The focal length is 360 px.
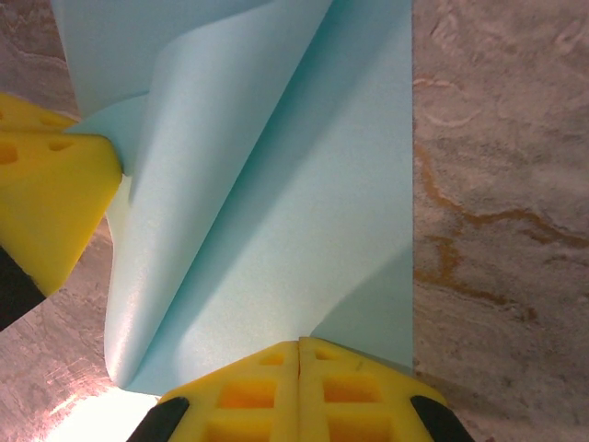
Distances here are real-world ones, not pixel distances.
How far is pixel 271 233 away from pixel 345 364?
1.36 inches

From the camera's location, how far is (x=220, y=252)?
0.321 feet

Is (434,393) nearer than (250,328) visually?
Yes

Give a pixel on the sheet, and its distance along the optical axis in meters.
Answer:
(304, 184), 0.081 meters

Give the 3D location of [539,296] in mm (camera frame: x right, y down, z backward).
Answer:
(44, 13, -64)

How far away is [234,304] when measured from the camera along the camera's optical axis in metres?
0.10

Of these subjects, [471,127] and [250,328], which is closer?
[471,127]

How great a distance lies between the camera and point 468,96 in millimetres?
62

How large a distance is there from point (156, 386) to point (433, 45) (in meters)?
0.13

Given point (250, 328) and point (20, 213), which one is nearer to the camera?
point (20, 213)

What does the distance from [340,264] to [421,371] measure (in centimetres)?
2.9

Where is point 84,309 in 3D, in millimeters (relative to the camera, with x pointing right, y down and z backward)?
(-85, 36, -144)

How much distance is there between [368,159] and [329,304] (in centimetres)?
3.6

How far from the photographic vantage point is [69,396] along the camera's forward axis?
0.562 ft

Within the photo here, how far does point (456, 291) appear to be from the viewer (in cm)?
7.1

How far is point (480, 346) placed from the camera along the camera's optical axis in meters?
0.07

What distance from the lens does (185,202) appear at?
94mm

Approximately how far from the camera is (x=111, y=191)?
102 mm
